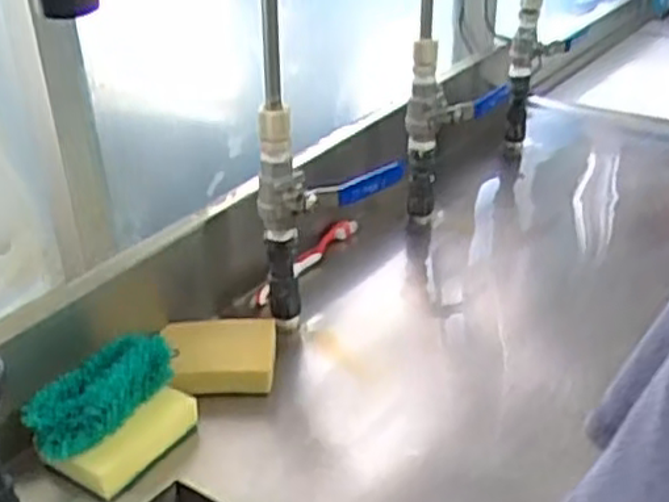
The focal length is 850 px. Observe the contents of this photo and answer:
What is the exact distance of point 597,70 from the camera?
150.2cm

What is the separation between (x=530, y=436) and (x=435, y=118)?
0.371 m

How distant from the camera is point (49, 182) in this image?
73.0 cm

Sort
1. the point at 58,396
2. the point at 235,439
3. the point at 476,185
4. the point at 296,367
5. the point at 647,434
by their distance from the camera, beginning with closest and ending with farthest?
the point at 647,434
the point at 58,396
the point at 235,439
the point at 296,367
the point at 476,185

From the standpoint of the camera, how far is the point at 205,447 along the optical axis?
2.095 feet

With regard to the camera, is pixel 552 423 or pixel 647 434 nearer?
pixel 647 434

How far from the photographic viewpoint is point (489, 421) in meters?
0.650

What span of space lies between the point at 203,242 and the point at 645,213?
1.679ft

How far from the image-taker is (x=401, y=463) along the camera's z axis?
0.617m

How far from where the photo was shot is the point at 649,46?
159.5cm

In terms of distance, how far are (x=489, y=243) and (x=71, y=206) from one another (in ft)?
1.971

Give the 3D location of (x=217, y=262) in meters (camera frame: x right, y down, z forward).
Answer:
(-0.106, 0.010, 0.765)

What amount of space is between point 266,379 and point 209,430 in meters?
0.060

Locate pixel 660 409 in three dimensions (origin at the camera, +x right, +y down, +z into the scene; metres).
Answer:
(0.118, 0.057, 0.304)

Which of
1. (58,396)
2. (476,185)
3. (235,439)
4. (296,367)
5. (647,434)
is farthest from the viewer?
(476,185)

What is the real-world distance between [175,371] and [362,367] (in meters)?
0.162

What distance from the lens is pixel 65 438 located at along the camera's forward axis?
0.573m

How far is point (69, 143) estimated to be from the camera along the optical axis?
0.724 metres

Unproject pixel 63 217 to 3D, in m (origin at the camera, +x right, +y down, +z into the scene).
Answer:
(-0.240, -0.029, 0.753)

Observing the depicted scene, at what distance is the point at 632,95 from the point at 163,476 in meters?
1.195

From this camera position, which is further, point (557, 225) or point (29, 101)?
point (557, 225)

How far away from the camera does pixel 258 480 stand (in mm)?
604

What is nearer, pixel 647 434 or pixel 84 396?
pixel 647 434
